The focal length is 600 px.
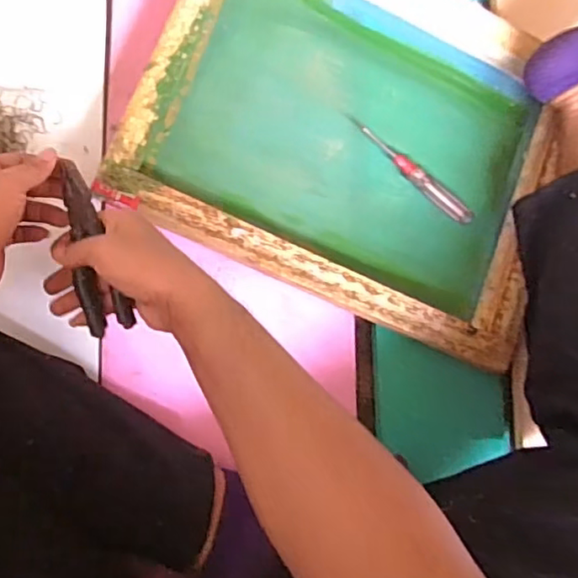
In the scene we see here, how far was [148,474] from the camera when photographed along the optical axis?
55.2 cm

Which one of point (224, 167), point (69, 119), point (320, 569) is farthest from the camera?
point (224, 167)

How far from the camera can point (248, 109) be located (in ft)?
2.04

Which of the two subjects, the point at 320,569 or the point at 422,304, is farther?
the point at 422,304

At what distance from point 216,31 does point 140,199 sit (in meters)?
0.21

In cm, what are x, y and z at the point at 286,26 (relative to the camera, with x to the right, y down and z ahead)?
(-0.4, -28.3, 63.6)

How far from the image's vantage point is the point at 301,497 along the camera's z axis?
38.7 centimetres

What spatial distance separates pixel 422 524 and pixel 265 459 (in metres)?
0.10

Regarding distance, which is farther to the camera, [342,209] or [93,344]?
[342,209]

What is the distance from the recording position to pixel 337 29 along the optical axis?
65.8 cm

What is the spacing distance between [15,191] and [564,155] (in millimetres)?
567

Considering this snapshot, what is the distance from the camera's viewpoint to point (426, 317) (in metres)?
0.65

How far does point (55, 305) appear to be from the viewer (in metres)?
0.49

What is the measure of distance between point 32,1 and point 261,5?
24.4 cm

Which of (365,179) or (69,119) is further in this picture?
(365,179)

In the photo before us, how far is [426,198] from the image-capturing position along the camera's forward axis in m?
0.69

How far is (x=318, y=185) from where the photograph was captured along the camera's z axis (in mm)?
652

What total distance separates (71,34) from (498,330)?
21.36 inches

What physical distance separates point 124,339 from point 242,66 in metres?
0.31

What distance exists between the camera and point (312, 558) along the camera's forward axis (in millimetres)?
379

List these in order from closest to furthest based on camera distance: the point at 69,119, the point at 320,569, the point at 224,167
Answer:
the point at 320,569 < the point at 69,119 < the point at 224,167

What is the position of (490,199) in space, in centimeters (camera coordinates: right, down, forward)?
(21.7, -10.2, 71.0)

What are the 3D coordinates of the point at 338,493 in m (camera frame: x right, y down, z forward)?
(0.027, 0.121, 0.379)
